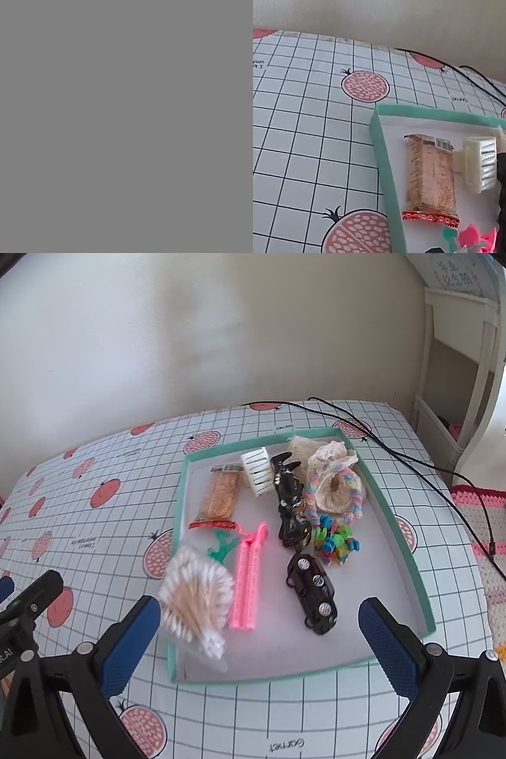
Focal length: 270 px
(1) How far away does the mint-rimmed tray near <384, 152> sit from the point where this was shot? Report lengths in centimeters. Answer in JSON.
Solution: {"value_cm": 25.5}
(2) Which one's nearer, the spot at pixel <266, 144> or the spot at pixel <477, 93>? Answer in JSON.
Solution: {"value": "spot at pixel <266, 144>"}
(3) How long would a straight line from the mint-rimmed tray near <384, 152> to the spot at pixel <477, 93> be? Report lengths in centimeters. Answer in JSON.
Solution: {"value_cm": 25.9}
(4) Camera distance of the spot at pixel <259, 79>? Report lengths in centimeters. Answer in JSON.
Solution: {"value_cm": 32.4}
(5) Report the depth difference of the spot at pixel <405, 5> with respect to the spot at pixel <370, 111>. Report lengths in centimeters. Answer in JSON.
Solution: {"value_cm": 14.4}
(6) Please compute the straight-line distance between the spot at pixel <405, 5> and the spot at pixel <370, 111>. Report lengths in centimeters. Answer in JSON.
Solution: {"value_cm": 26.2}
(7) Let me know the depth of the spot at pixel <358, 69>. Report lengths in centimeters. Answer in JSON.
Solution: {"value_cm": 39.0}
